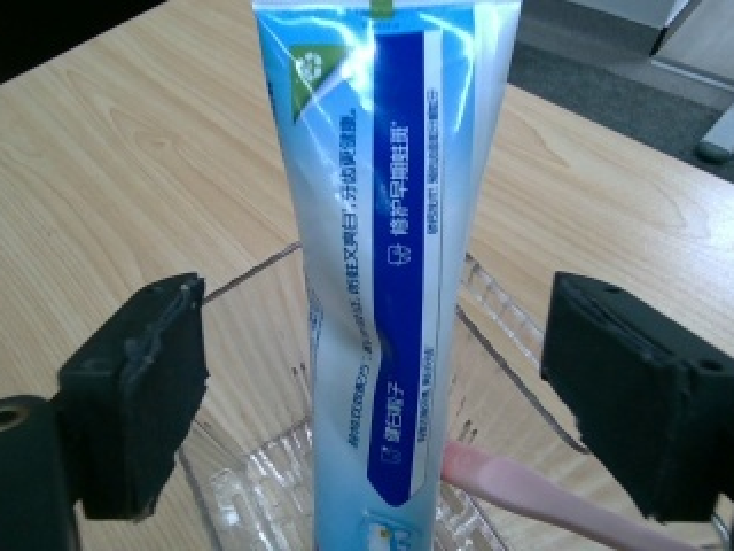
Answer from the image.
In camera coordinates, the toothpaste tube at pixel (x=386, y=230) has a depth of 8.8 cm.
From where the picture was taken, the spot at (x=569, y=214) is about 28.7 cm away.
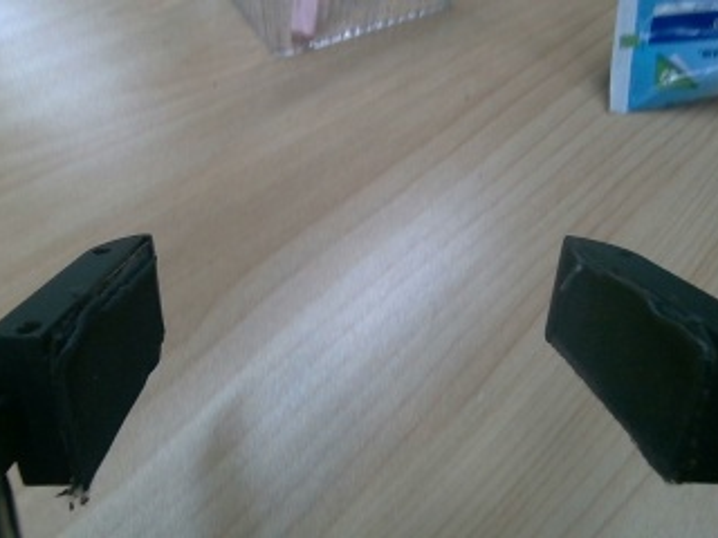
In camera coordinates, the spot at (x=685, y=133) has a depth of 21.0 cm.
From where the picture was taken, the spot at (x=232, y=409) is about 13.7 cm away.
